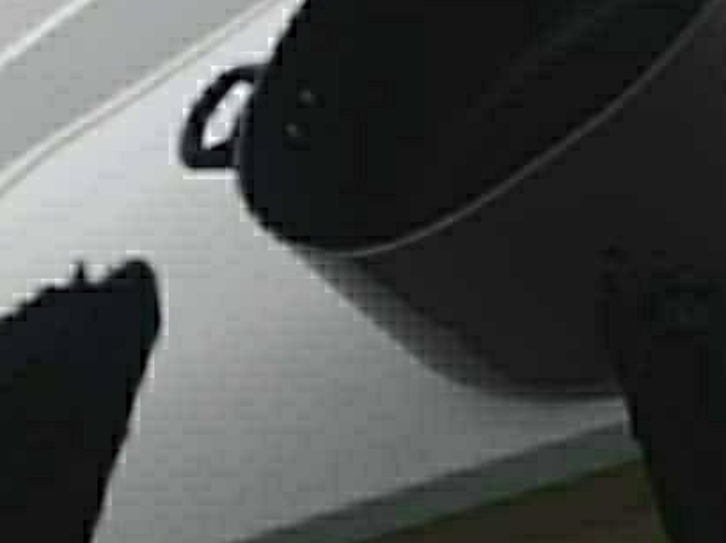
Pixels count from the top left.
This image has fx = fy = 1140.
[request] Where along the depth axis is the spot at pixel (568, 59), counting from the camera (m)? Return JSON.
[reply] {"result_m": 0.542}
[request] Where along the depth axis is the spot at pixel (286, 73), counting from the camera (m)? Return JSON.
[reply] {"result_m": 0.521}
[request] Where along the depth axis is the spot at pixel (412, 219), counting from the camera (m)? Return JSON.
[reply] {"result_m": 0.540}
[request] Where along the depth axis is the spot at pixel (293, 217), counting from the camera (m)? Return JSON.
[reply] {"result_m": 0.479}
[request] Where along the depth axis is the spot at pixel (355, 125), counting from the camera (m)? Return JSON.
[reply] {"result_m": 0.539}
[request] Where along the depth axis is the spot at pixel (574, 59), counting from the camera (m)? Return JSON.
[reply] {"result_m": 0.540}
